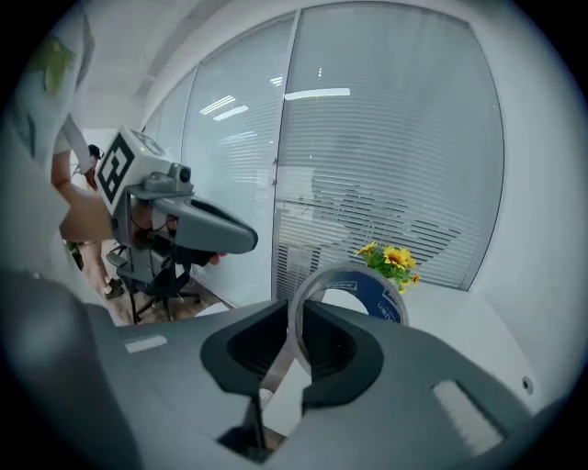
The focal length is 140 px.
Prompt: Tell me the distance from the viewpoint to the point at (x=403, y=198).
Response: roughly 46.0 centimeters

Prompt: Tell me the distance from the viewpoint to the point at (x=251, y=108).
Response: roughly 62.0 centimeters

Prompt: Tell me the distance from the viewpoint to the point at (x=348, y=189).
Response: roughly 54.9 centimeters

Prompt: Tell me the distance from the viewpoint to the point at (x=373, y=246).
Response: roughly 44.1 centimeters

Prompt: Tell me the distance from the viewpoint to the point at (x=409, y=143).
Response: roughly 39.3 centimeters

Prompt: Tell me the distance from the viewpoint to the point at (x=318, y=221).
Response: roughly 64.2 centimeters

